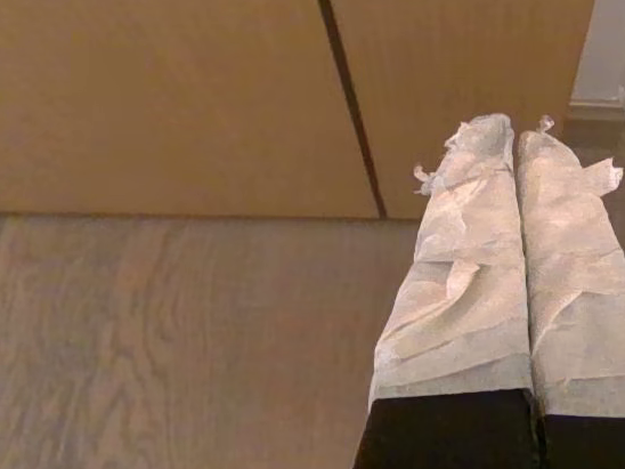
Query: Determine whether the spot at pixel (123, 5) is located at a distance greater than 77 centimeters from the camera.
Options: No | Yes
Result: No
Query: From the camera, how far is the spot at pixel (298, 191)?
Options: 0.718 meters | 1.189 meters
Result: 0.718 meters
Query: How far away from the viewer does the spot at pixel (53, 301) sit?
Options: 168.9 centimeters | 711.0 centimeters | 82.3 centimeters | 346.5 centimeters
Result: 82.3 centimeters
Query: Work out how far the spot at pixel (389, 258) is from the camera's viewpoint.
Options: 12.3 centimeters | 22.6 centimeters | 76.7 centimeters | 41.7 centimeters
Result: 76.7 centimeters
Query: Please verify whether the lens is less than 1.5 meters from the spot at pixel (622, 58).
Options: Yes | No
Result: Yes
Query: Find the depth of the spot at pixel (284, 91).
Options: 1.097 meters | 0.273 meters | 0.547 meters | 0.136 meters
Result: 0.547 meters
